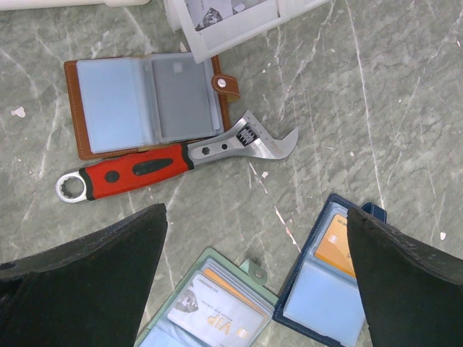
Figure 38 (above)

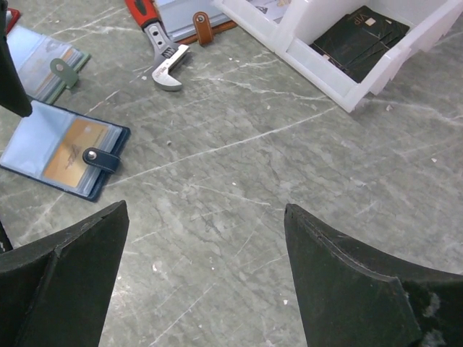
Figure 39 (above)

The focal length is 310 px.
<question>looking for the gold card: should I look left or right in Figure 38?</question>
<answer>right</answer>
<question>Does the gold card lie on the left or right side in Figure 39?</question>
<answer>left</answer>
